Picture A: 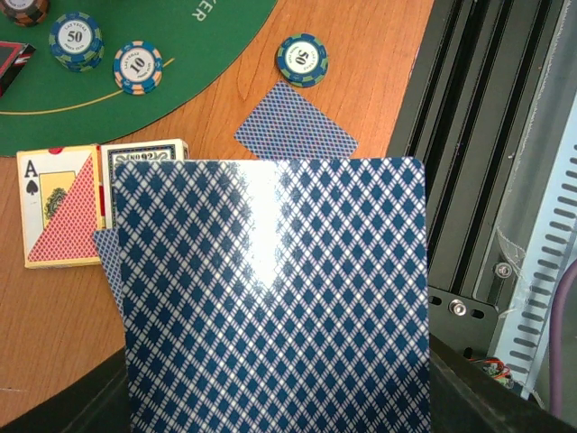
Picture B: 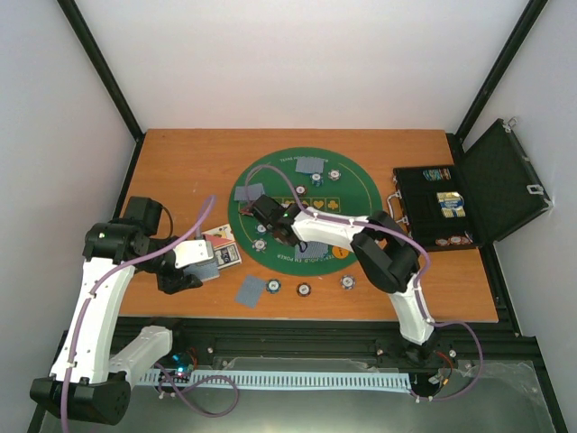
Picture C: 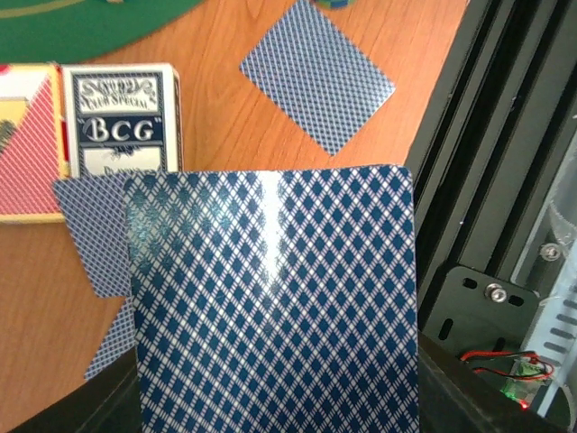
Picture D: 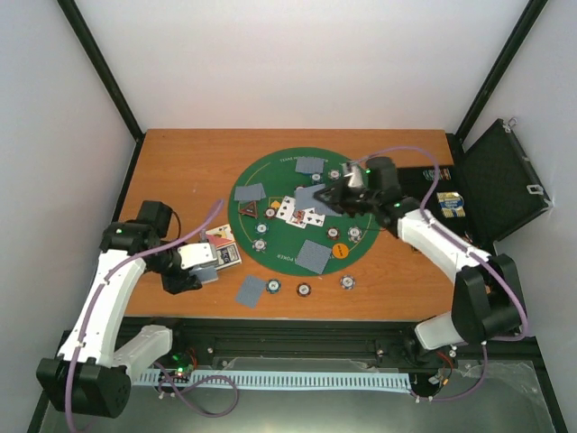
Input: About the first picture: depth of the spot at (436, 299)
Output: 278 millimetres.
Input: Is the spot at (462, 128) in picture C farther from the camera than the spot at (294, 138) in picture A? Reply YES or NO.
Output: NO.
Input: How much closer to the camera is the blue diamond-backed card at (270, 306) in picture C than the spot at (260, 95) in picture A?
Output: 221 millimetres.
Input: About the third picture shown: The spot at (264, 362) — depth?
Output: 72 millimetres.
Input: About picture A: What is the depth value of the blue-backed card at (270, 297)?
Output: 67 millimetres.
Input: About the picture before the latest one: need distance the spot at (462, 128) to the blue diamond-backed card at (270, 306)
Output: 229 millimetres.
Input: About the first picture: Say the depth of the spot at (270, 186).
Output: 67 millimetres.
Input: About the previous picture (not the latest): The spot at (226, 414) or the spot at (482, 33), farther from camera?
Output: The spot at (482, 33).
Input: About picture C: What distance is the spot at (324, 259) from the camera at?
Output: 71 millimetres.
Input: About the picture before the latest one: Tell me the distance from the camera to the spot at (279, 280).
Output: 70 millimetres.
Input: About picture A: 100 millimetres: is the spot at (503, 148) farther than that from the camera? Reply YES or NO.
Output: YES.
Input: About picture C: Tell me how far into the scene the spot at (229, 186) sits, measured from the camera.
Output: 68 millimetres.
